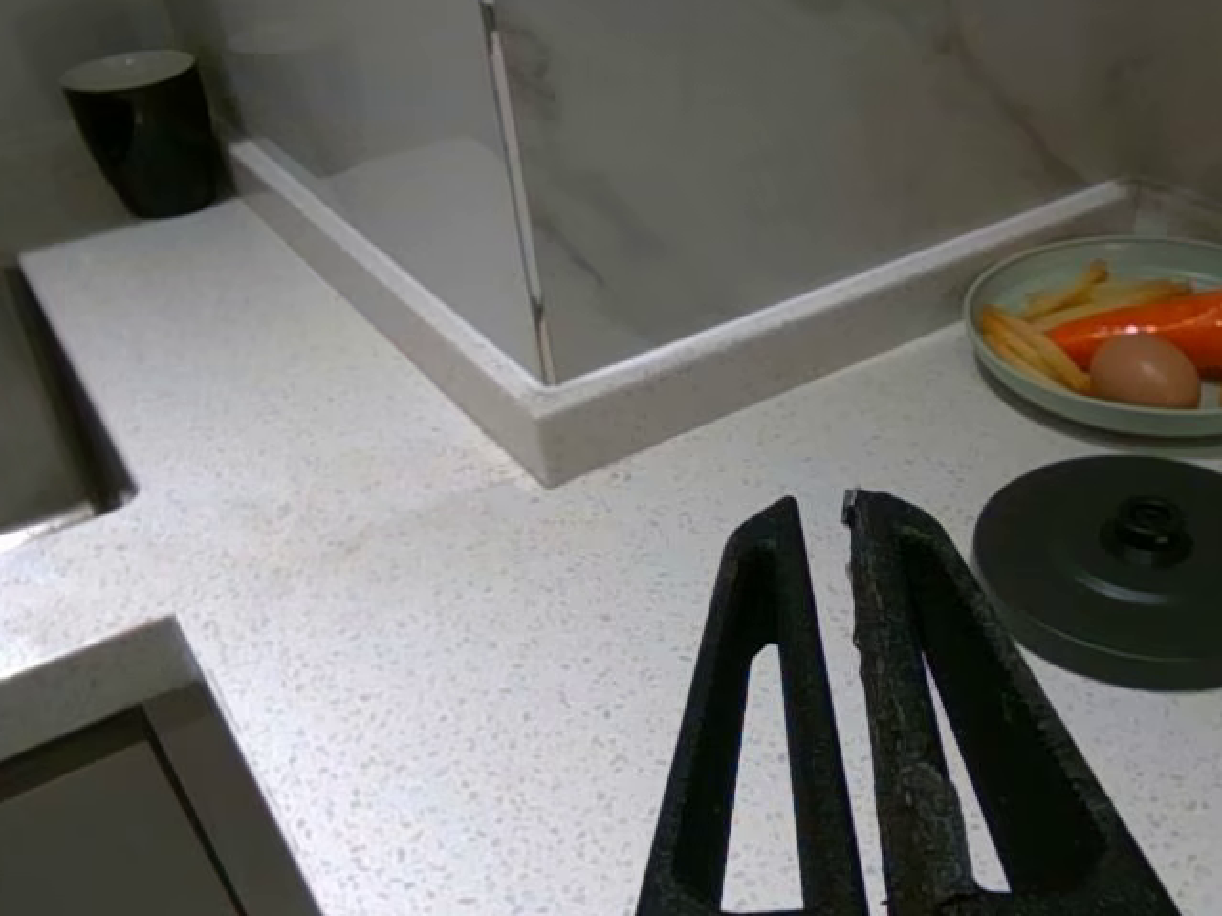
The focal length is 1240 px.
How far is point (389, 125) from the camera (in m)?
0.611
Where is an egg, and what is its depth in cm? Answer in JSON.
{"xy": [1142, 370], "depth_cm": 57.9}
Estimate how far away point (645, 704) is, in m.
0.470
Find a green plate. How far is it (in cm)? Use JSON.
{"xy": [1142, 264], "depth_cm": 70.4}
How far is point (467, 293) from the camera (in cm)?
61.0
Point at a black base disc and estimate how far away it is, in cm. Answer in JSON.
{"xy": [1150, 570], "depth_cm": 48.8}
